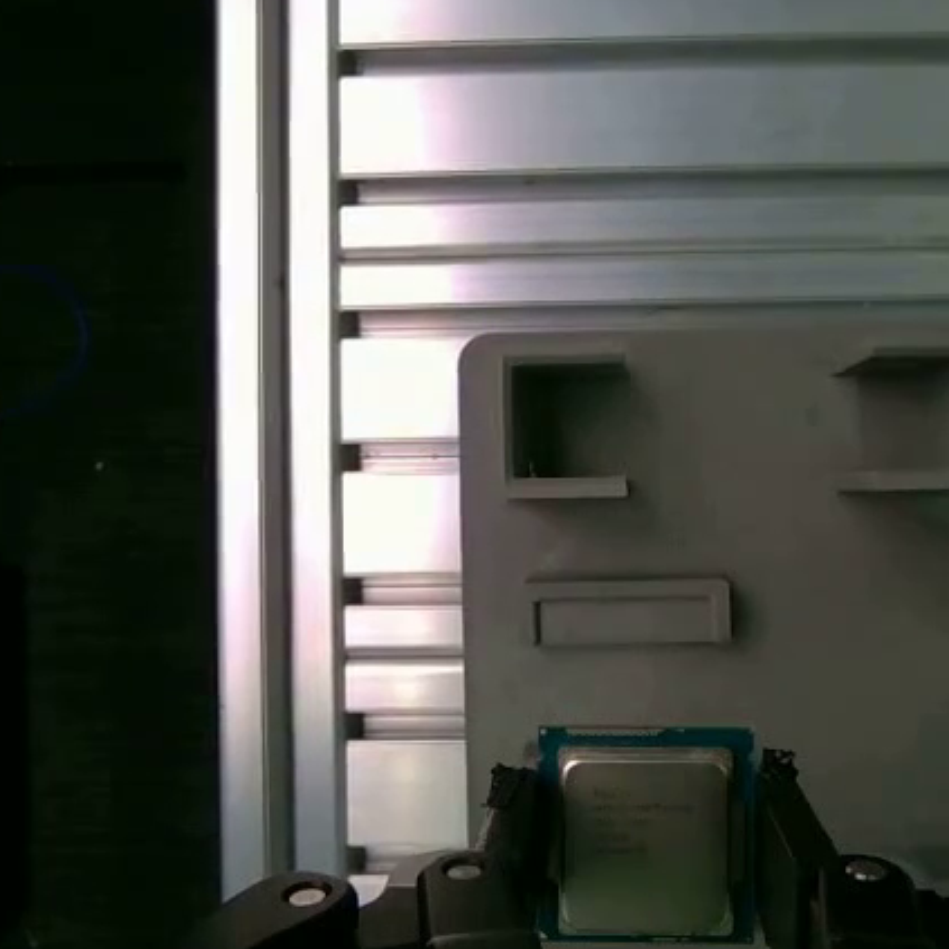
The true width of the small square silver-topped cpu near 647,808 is 3 cm.
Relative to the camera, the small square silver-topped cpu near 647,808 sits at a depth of 15 cm.
